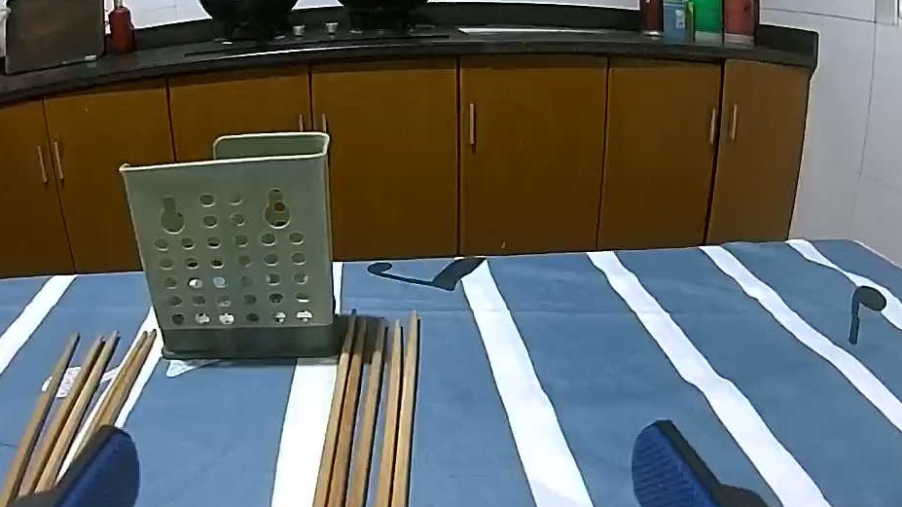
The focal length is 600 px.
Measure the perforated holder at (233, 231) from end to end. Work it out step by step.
Actual span: about 15.7 cm
Endpoints: (223, 136), (235, 358)
Span in the image = sqrt((235 - 223)^2 + (358 - 136)^2) = 222 px
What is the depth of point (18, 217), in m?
1.540
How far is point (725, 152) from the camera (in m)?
1.575
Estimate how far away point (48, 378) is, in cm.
38.1
